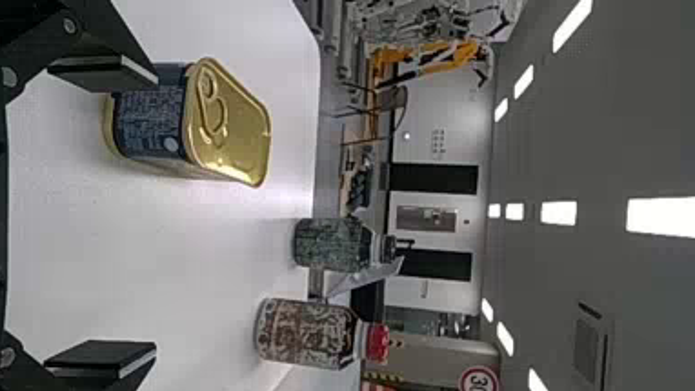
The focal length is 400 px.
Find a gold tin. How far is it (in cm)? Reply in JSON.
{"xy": [190, 128], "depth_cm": 18.4}
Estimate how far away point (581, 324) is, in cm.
394.8
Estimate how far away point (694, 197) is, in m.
2.551
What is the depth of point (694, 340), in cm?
253.8
